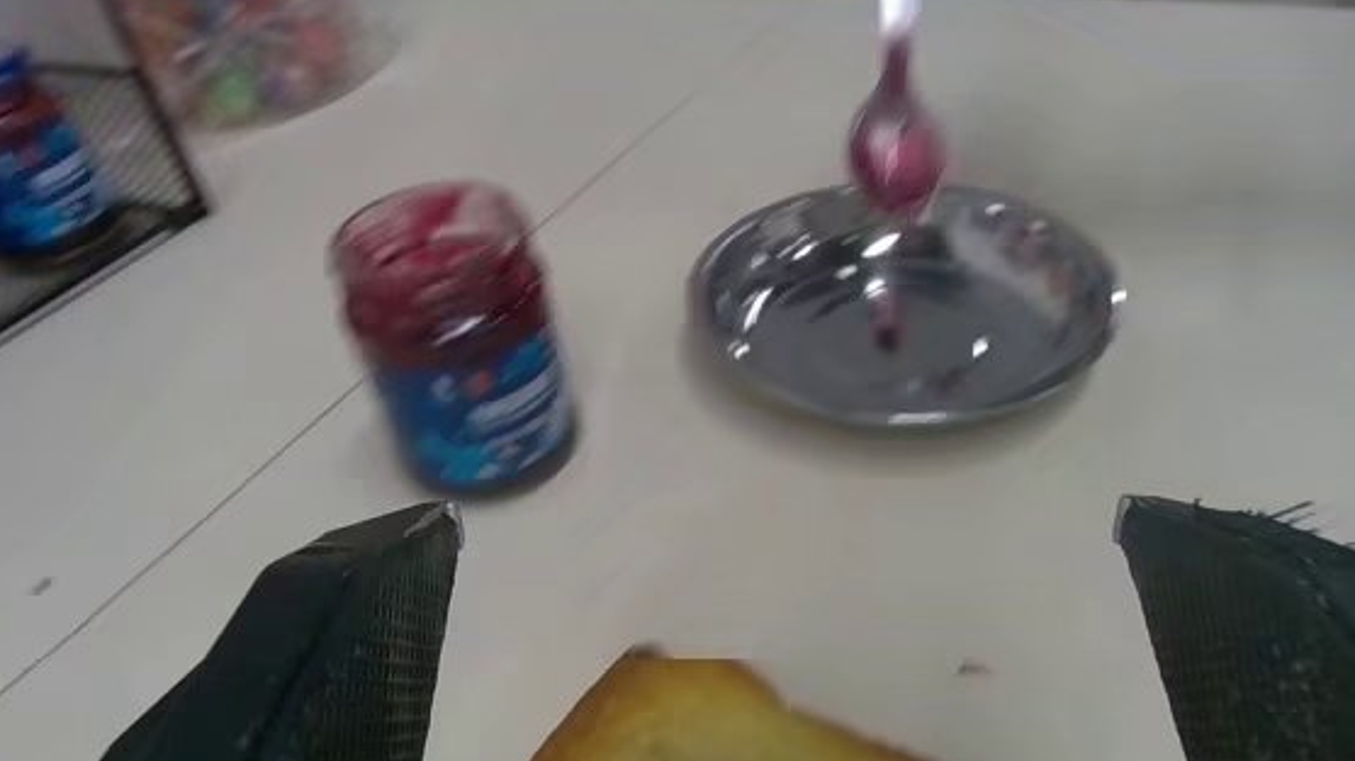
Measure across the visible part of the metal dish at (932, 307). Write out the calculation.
Real size ≈ 13.7 cm
Edges: (692, 307), (1117, 307)
Apparent size = 1117 - 692 = 425 px
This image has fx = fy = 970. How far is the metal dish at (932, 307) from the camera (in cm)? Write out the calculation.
Distance = focal length × real size / apparent size = 970 × 13.7 / 425 = 31.3 cm
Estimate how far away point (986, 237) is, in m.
0.35
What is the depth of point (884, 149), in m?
0.29
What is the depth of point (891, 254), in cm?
36.6
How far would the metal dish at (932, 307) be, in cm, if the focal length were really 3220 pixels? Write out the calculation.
Distance = focal length × real size / apparent size = 3220 × 13.7 / 425 = 103.8 cm
